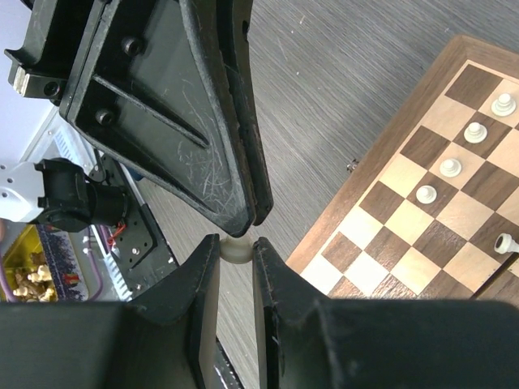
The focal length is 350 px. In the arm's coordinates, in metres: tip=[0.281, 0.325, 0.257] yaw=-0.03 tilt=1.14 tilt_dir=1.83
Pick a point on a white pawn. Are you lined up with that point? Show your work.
White pawn: at (505, 245)
Spot straight below the gripper: (359, 253)
Error right in the image ~ 0.112 m
Error up in the image ~ 0.003 m
Image right, in the arm's axes = (cos(yaw), sin(yaw)) = (cos(-0.03), sin(-0.03)) = (1.000, -0.030)
Image up, in the arm's axes = (-sin(yaw), cos(yaw)) = (0.030, 1.000)
Move = error right * image right + error up * image up = 0.112 * (1.000, -0.030) + 0.003 * (0.030, 1.000) = (0.112, 0.000) m
Goal = tip + move = (0.281, 0.325) + (0.112, 0.000) = (0.393, 0.325) m
Length of the move = sqrt(0.112**2 + 0.000**2) = 0.112 m
Lined up (within 0.02 m)? 0.112 >= 0.02, so no
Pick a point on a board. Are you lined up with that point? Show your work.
Board: at (388, 247)
Spot straight below the gripper: (359, 253)
Error right in the image ~ 0.027 m
Error up in the image ~ 0.005 m
Image right, in the arm's axes = (cos(yaw), sin(yaw)) = (cos(-0.03), sin(-0.03)) = (1.000, -0.030)
Image up, in the arm's axes = (-sin(yaw), cos(yaw)) = (0.030, 1.000)
Move = error right * image right + error up * image up = 0.027 * (1.000, -0.030) + 0.005 * (0.030, 1.000) = (0.027, 0.004) m
Goal = tip + move = (0.281, 0.325) + (0.027, 0.004) = (0.308, 0.329) m
Length of the move = sqrt(0.027**2 + 0.004**2) = 0.027 m
Lined up (within 0.02 m)? 0.027 >= 0.02, so no
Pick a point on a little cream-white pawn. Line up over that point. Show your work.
Little cream-white pawn: at (450, 166)
Spot straight below the gripper: (359, 253)
Error right in the image ~ 0.082 m
Error up in the image ~ 0.069 m
Image right, in the arm's axes = (cos(yaw), sin(yaw)) = (cos(-0.03), sin(-0.03)) = (1.000, -0.030)
Image up, in the arm's axes = (-sin(yaw), cos(yaw)) = (0.030, 1.000)
Move = error right * image right + error up * image up = 0.082 * (1.000, -0.030) + 0.069 * (0.030, 1.000) = (0.084, 0.067) m
Goal = tip + move = (0.281, 0.325) + (0.084, 0.067) = (0.365, 0.392) m
Length of the move = sqrt(0.084**2 + 0.067**2) = 0.107 m
Lined up to begin with (within 0.02 m)? 0.107 >= 0.02, so no
